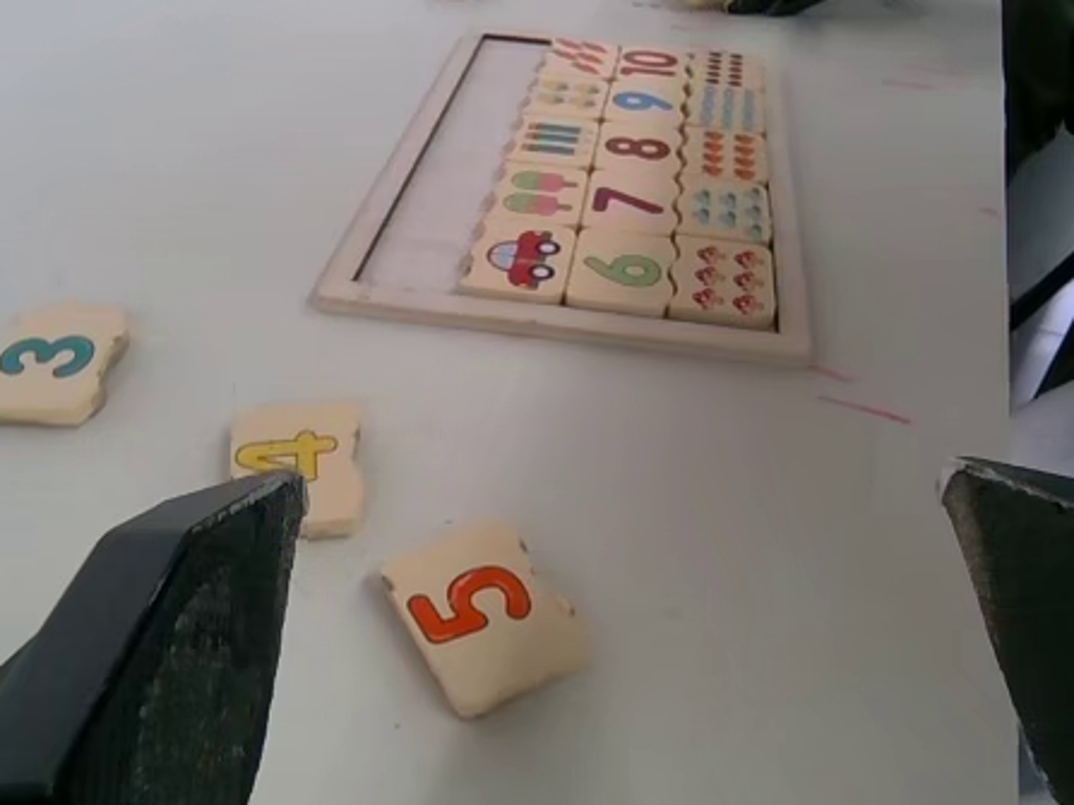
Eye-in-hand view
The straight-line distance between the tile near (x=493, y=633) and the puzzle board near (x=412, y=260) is 0.127 m.
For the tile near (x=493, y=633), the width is 0.025 m.
